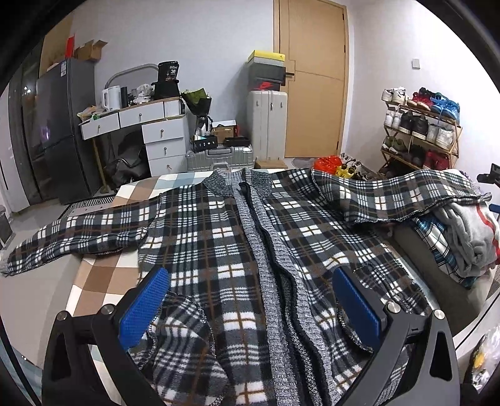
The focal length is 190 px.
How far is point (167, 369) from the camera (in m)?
0.135
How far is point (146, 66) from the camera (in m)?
1.193
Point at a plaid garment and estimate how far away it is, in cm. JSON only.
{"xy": [195, 231], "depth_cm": 37.1}
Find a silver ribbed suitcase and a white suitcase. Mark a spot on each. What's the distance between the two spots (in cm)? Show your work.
Silver ribbed suitcase: pixel (231, 157), depth ≈ 125.1 cm
White suitcase: pixel (266, 106), depth ≈ 127.6 cm
Offset in the image plane ≈ 48.8 cm
Depth offset = 127.6 - 125.1 = 2.5 cm
Distance = √(offset in the image plane² + depth offset²) = √(48.8² + 2.5²) = 48.9 cm
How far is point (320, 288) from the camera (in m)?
0.258
